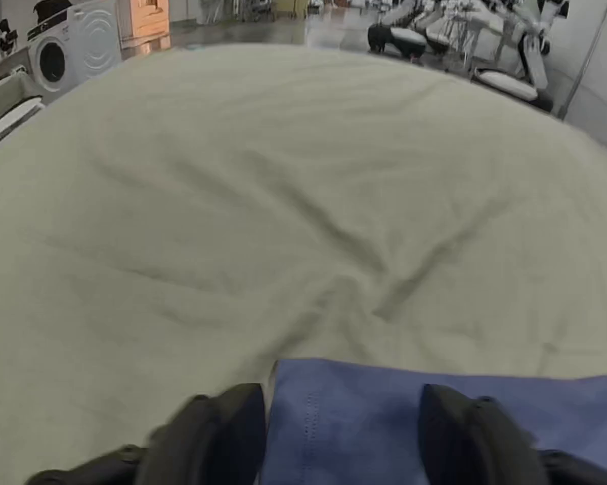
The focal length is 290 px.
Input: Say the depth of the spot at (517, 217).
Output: about 20.9 centimeters
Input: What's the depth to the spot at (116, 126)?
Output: about 31.3 centimeters
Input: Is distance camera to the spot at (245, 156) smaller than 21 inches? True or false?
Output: true
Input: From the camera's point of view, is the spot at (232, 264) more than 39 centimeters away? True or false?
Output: false
